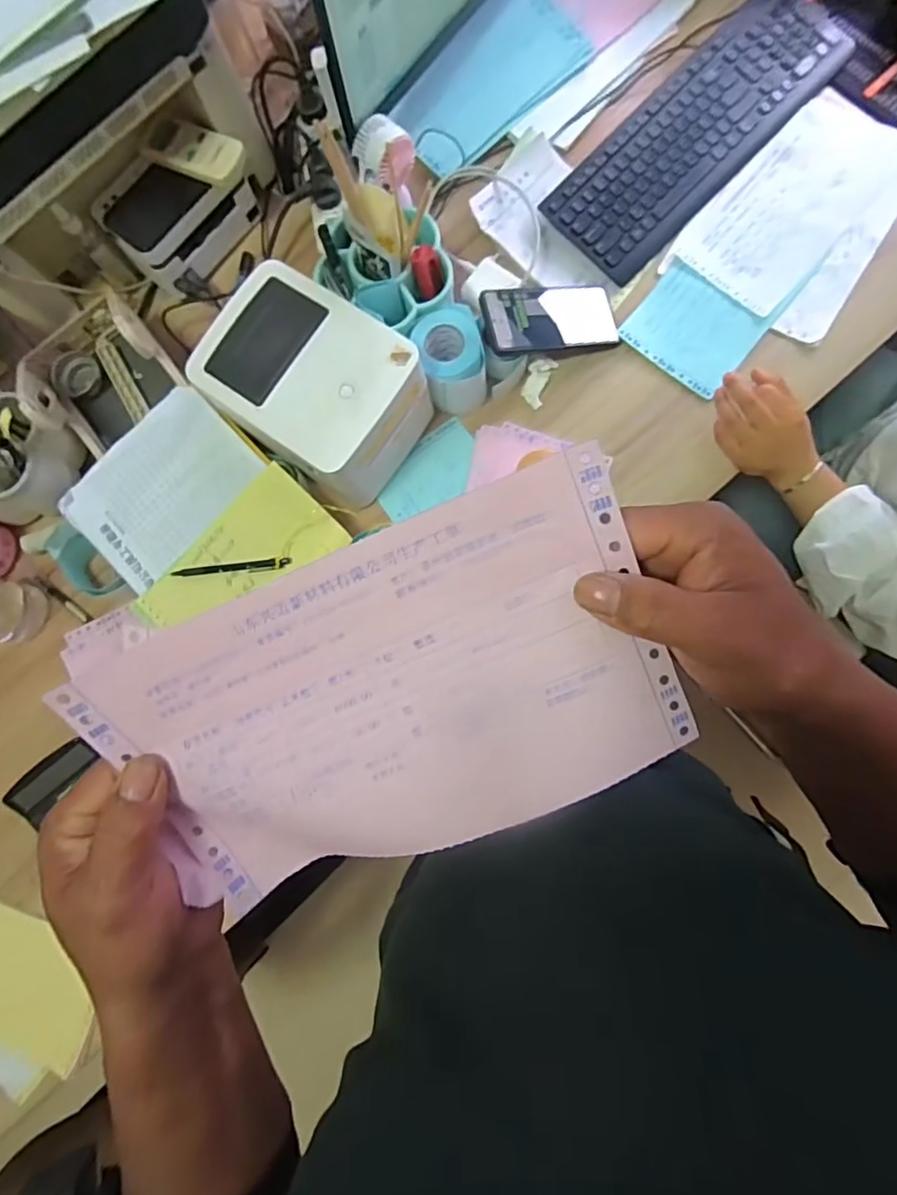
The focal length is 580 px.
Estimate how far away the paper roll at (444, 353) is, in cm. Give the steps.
Edges: (435, 311), (471, 411)
Real span: about 12.4 cm
Apparent span = sqrt((471 - 435)^2 + (411 - 311)^2) = 106 px
Distance = focal length * real span / apparent span = 580 * 12.4 / 106 = 67.8 cm
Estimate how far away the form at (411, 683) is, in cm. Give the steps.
Edges: (49, 708), (609, 461)
Real span: about 26.2 cm
Apparent span = sqrt((609 - 49)^2 + (708 - 461)^2) = 612 px
Distance = focal length * real span / apparent span = 580 * 26.2 / 612 = 24.8 cm
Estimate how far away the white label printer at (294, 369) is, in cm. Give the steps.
Edges: (221, 311), (412, 450)
Real span: about 26.3 cm
Apparent span = sqrt((412 - 221)^2 + (450 - 311)^2) = 236 px
Distance = focal length * real span / apparent span = 580 * 26.3 / 236 = 64.6 cm
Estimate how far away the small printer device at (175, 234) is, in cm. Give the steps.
Edges: (244, 176), (146, 278)
Real span: about 17.8 cm
Apparent span = sqrt((244 - 146)^2 + (278 - 176)^2) = 141 px
Distance = focal length * real span / apparent span = 580 * 17.8 / 141 = 73.2 cm
